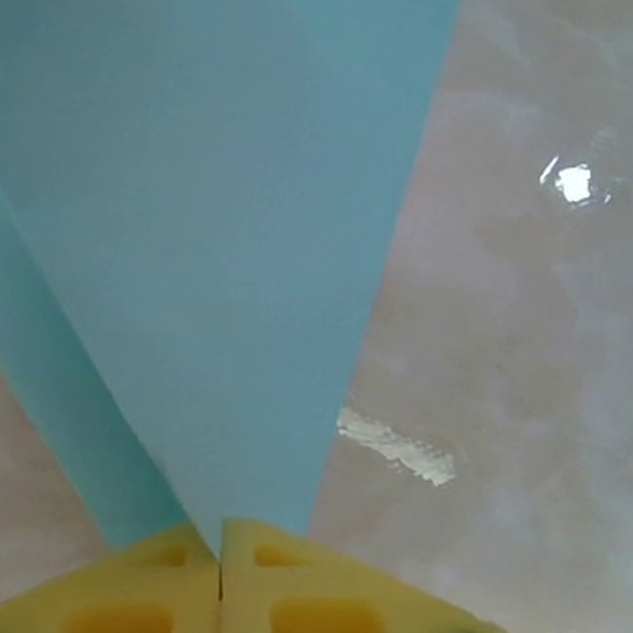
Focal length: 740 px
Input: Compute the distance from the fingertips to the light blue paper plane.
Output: 6.0 centimeters
